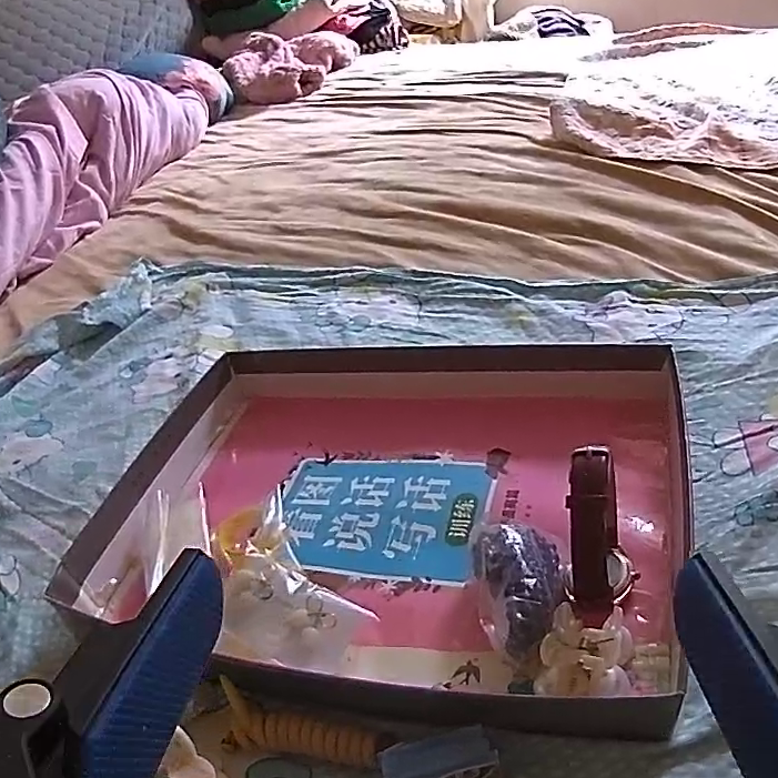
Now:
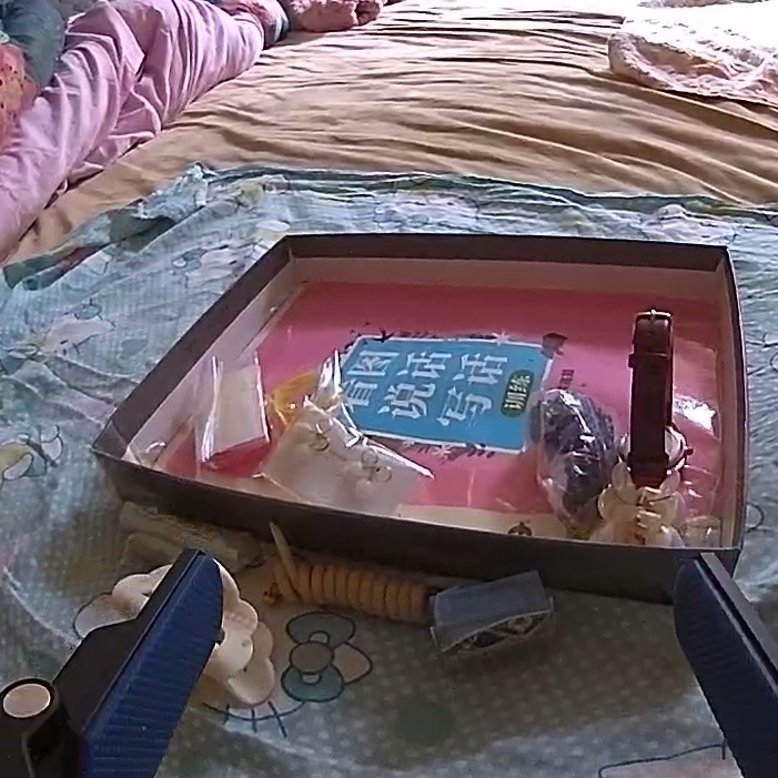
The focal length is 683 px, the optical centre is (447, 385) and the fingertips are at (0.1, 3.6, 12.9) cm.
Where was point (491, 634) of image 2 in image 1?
out of view
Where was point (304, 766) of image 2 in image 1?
out of view
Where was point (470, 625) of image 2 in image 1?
out of view
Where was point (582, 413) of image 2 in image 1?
[523, 551]
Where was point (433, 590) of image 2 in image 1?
[382, 743]
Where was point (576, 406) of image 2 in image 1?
[517, 544]
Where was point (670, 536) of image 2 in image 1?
[615, 678]
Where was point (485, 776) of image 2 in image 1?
out of view
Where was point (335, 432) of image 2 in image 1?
[278, 578]
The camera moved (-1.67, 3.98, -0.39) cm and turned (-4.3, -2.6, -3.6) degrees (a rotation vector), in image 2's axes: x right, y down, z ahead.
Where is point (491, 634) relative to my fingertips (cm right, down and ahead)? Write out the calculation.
Same point in image 1: out of view, so can't triangulate
Estimated depth ≈ 23.0 cm
Right of the camera ≈ 1.6 cm
Down from the camera ≈ 8.8 cm
From the fingertips = (right, down, depth) − fingertips = (1.6, 8.8, 23.0) − (0.1, 3.6, 12.9) = (1.5, 5.2, 10.1) cm
If I closed now, would that point be between the fingertips? no
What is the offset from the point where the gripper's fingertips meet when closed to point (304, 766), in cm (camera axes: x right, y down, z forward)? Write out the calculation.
Same point in image 1: out of view, so can't triangulate
Estimated depth ≈ 21.0 cm
Right of the camera ≈ -5.0 cm
Down from the camera ≈ 13.4 cm
From the fingertips = (right, down, depth) − fingertips = (-5.0, 13.4, 21.0) − (0.1, 3.6, 12.9) = (-5.1, 9.8, 8.1) cm
If I closed now, would that point be between the fingertips? no
